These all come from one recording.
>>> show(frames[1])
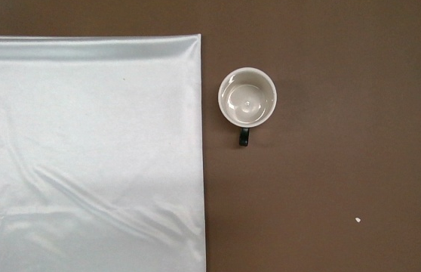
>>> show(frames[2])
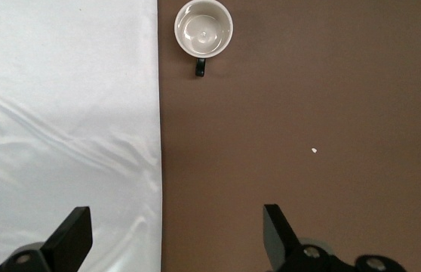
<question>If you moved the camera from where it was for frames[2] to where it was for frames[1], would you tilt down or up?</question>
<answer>up</answer>
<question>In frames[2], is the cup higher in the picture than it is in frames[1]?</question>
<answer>yes</answer>
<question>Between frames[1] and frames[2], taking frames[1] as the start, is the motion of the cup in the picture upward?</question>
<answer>yes</answer>
